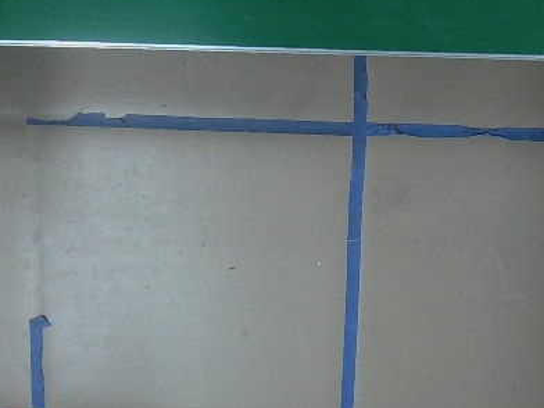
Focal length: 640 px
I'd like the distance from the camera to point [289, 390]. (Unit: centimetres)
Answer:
51.0 cm
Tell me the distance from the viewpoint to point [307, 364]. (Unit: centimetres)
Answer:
50.5 cm
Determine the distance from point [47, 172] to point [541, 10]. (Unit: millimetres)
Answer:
371 mm
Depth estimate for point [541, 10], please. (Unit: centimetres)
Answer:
38.3 cm
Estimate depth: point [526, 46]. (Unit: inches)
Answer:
15.2 in
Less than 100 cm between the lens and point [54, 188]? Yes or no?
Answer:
yes
